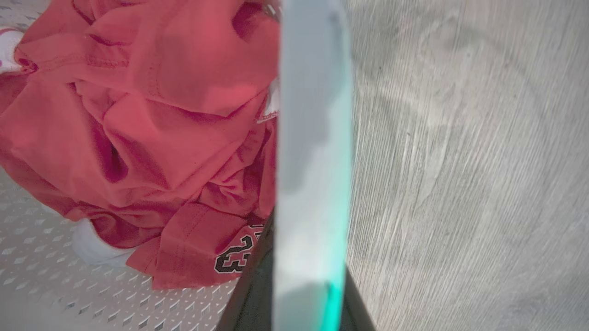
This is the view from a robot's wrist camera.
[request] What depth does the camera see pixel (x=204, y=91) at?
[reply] 13.8 centimeters
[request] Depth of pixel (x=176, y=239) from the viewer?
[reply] 16.9 centimeters
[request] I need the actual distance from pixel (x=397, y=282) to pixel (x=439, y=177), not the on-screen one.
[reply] 12.4 centimeters
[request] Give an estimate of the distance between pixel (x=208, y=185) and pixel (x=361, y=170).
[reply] 13.7 centimeters
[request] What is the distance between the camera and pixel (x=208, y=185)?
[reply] 18.1 centimeters
